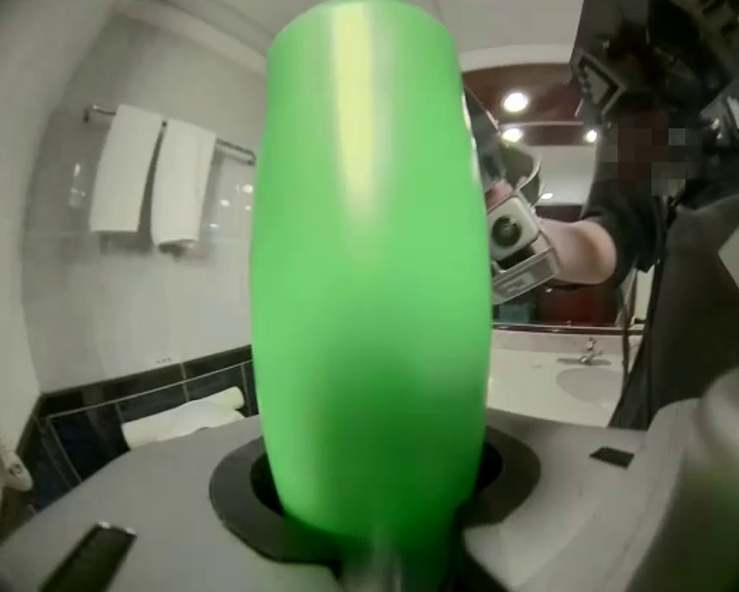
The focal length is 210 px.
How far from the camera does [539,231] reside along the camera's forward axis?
102 mm

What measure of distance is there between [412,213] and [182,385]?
33.91 inches

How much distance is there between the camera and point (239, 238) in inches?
28.38

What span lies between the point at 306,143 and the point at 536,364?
1076mm

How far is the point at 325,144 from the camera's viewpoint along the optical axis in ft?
0.15

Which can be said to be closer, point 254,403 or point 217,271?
point 217,271

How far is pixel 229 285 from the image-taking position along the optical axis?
2.301 ft

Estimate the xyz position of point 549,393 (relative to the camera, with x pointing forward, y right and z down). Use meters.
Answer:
(0.549, 0.596, 0.332)

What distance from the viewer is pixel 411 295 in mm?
44

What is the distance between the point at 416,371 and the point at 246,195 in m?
0.94

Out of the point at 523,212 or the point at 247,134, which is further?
the point at 247,134

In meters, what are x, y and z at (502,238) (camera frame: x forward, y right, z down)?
(0.113, 0.080, -0.034)

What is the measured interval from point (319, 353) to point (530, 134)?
1.51 metres

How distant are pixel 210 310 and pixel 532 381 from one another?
1179mm

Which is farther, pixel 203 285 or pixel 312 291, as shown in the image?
pixel 203 285

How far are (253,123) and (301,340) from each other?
42.75 inches

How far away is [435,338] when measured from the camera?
4.5 cm

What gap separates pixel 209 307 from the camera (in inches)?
25.09

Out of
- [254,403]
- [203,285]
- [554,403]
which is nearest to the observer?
[554,403]

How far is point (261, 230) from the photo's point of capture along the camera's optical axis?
2.06 inches

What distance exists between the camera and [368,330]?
1.72 inches

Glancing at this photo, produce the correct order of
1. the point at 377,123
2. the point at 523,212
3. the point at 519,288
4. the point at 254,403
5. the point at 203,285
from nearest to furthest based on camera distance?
the point at 377,123 < the point at 523,212 < the point at 519,288 < the point at 203,285 < the point at 254,403

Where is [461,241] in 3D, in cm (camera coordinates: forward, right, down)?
(4.8, 2.2, -1.3)
